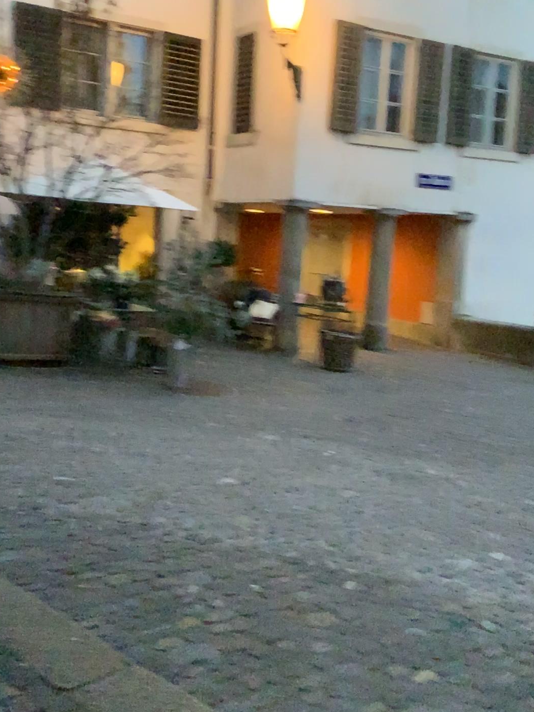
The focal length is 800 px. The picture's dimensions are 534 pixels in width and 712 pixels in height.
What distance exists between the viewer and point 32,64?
11.8ft

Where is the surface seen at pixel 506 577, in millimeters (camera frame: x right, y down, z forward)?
(1112, 1020, 3832)

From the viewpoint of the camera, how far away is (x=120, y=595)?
340cm

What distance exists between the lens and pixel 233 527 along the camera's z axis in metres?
4.23

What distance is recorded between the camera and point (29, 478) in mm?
4690

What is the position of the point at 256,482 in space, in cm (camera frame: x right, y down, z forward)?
(-7, 78, 504)

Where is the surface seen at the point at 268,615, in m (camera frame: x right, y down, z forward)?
(0.00, 1.05, 3.35)

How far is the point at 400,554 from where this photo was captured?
13.3 ft

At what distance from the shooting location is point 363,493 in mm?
4964

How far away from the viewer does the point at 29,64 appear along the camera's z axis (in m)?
3.59

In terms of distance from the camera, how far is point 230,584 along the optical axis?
3.58 m

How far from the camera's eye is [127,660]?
2891 mm
